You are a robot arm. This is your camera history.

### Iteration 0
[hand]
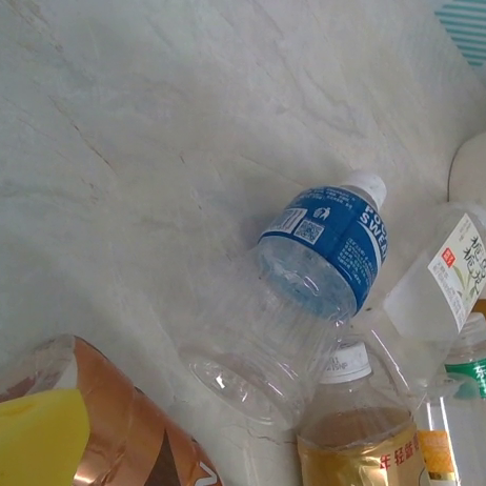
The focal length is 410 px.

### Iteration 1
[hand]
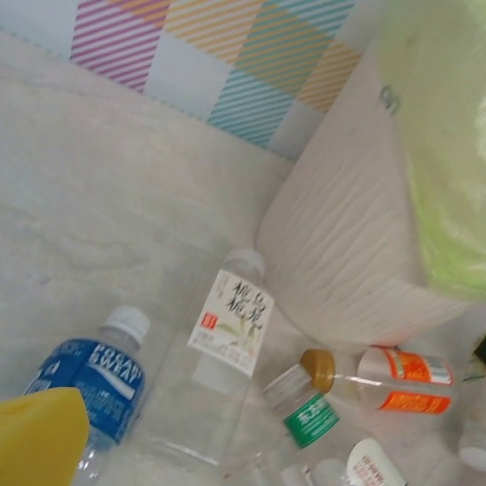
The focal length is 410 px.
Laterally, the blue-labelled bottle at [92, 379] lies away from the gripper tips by 12 centimetres to the left.
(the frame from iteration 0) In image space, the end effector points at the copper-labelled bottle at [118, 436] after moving down.
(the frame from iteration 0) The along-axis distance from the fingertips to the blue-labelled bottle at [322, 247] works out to 12 centimetres.
